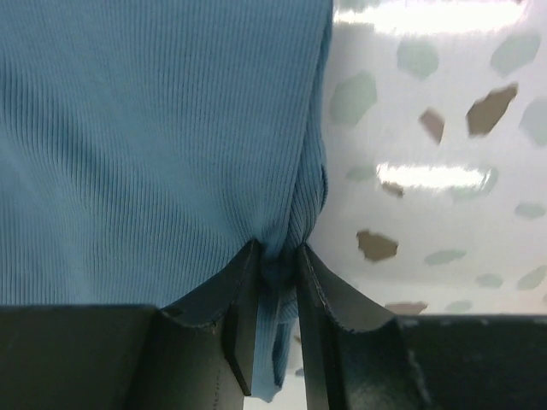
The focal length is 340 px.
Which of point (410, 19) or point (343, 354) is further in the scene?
point (410, 19)

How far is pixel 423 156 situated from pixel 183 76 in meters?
0.097

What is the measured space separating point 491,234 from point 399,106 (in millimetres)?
69

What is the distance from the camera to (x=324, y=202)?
0.468 ft

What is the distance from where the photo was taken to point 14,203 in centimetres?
15.0

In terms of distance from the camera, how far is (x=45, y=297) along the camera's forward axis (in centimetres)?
16.5

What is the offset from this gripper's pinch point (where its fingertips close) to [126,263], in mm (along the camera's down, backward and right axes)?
(7, -4, -70)

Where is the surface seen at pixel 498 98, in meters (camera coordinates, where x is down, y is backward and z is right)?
(-0.041, -0.121, 0.079)

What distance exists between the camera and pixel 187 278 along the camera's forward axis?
6.04 inches

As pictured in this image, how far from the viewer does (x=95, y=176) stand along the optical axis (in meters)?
0.141

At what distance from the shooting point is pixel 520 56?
115 mm

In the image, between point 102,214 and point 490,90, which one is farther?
point 102,214

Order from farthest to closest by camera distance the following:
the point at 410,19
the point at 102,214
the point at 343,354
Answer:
the point at 102,214 → the point at 410,19 → the point at 343,354

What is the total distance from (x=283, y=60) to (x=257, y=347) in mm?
122

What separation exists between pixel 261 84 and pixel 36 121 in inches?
3.67

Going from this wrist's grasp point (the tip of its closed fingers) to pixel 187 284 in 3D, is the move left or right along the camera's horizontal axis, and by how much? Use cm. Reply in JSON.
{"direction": "left", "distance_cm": 4.1}

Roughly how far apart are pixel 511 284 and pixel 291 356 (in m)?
0.115

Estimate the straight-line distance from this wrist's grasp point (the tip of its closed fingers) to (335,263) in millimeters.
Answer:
30

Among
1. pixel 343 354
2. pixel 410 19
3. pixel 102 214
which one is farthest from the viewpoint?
pixel 102 214

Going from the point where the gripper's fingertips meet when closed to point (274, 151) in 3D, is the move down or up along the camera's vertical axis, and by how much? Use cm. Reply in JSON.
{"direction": "up", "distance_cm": 4.0}

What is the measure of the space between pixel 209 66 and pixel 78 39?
0.051m

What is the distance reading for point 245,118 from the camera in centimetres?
12.7

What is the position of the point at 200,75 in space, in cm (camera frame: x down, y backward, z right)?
(-5.0, -12.4, -3.0)

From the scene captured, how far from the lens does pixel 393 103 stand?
12.7 cm

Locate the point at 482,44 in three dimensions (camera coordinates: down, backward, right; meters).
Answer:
(-0.057, -0.115, 0.070)

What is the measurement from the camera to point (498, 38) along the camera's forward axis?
113 millimetres
